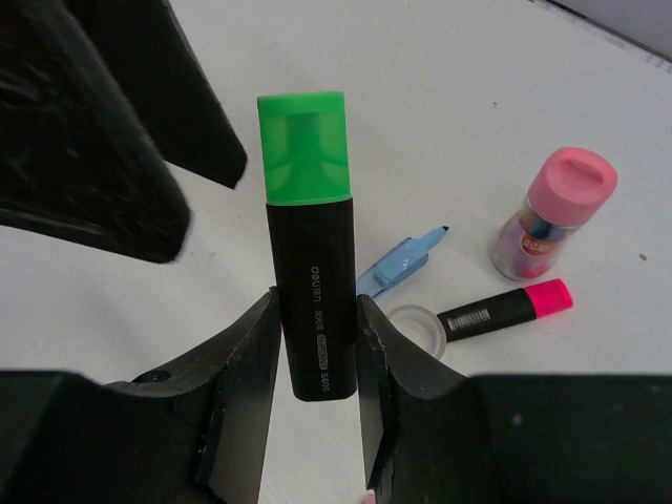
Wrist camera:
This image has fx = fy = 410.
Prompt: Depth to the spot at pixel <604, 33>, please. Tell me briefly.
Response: The spot at pixel <604, 33> lies at roughly 47.8 cm from the camera.

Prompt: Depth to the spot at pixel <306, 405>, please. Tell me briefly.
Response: The spot at pixel <306, 405> lies at roughly 31.3 cm from the camera.

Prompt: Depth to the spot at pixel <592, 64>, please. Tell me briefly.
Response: The spot at pixel <592, 64> lies at roughly 45.1 cm from the camera.

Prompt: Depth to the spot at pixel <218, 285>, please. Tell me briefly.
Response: The spot at pixel <218, 285> lies at roughly 36.2 cm from the camera.

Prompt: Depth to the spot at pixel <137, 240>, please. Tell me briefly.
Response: The spot at pixel <137, 240> lies at roughly 8.3 cm from the camera.

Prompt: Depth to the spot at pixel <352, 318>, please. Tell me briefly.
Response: The spot at pixel <352, 318> lies at roughly 14.3 cm from the camera.

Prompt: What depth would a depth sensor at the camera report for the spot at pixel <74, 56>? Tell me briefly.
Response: The range from the camera to the spot at pixel <74, 56> is 6.9 cm.

